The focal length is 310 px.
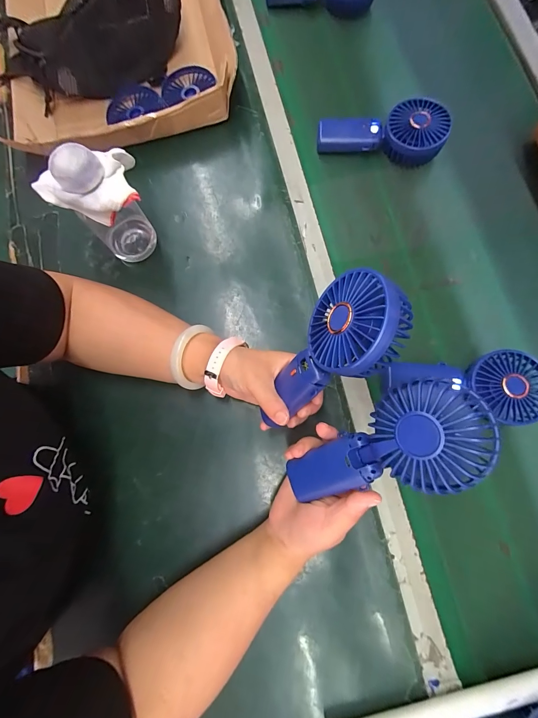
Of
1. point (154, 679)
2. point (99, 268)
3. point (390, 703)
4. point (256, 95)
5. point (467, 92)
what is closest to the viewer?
point (154, 679)

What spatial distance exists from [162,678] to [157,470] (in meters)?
0.184

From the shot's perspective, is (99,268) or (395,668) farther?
(99,268)

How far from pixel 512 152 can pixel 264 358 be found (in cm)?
52.2

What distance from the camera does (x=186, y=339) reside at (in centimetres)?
35.2

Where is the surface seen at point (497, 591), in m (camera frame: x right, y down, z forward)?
(0.279, 0.284, 0.384)

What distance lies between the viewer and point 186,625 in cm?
28.7

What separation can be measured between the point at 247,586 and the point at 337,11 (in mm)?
843

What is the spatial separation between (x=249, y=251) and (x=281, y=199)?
0.093 meters

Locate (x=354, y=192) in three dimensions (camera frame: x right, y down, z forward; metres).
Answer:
(0.128, -0.251, 0.474)

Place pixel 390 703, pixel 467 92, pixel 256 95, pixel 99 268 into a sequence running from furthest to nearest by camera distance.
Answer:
1. pixel 467 92
2. pixel 256 95
3. pixel 99 268
4. pixel 390 703

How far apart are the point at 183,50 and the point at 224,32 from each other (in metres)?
0.080

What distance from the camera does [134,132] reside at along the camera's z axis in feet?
1.440

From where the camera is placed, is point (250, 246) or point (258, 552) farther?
point (250, 246)

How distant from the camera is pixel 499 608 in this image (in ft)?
1.226

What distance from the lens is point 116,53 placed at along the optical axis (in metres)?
0.488

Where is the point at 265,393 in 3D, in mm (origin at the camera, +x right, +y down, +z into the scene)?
(-3, 35, 314)

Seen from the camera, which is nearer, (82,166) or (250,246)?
(82,166)

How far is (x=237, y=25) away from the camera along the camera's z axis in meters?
0.505

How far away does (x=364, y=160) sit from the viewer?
18.96 inches

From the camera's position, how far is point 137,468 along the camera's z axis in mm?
382

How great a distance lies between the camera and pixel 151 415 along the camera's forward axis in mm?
400

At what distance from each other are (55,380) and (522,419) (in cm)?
56.3
